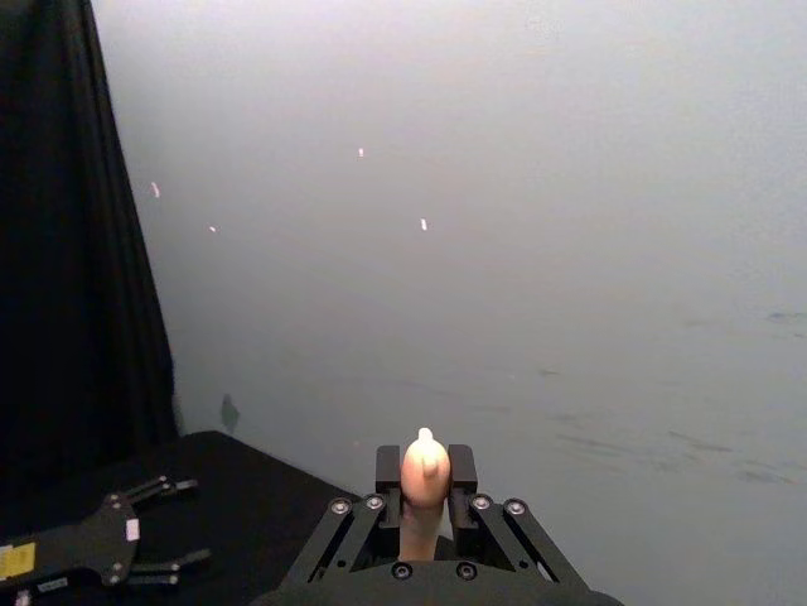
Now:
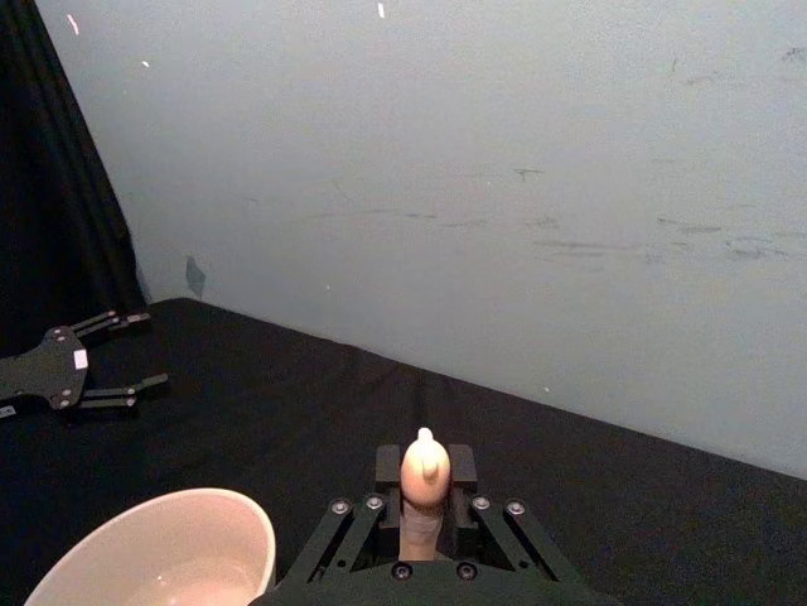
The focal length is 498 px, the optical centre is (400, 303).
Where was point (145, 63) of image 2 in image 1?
[212, 229]
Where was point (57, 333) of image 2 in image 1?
[113, 500]
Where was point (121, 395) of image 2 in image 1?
[166, 571]
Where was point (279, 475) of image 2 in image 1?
out of view
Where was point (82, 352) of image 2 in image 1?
[134, 522]
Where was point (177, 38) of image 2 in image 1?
[243, 214]
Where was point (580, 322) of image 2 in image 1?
[601, 516]
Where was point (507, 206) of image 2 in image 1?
[530, 399]
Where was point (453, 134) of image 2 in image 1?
[481, 330]
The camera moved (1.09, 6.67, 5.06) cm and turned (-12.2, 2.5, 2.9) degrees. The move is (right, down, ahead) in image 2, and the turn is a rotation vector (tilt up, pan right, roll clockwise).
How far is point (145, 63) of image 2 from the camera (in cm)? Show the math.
Same point in image 1: (212, 229)
Lens distortion: small
Corrected for the turn = (212, 229) rotated by (12.2, -2.5, -2.9) degrees = (169, 124)
Parallax in y = 124 - 63 = 61 px
Pixels from centre = 124 - 303 = -179 px
Depth = (focal length · move down - pixels from centre · move ahead) / parallax = (498 · 6.67 - (-179) · 5.06) / 61 = (3321.66 - (-905.74)) / 61 = 4227.4 / 61 = 69.3 cm
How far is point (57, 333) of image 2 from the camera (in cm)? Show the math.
Same point in image 1: (113, 500)
Lens distortion: small
Corrected for the turn = (113, 500) rotated by (12.2, -2.5, -2.9) degrees = (110, 403)
Parallax in y = 403 - 333 = 70 px
Pixels from centre = 403 - 303 = 100 px
Depth = (focal length · move down - pixels from centre · move ahead) / parallax = (498 · 6.67 - 100 · 5.06) / 70 = (3321.66 - 506) / 70 = 2815.66 / 70 = 40.2 cm
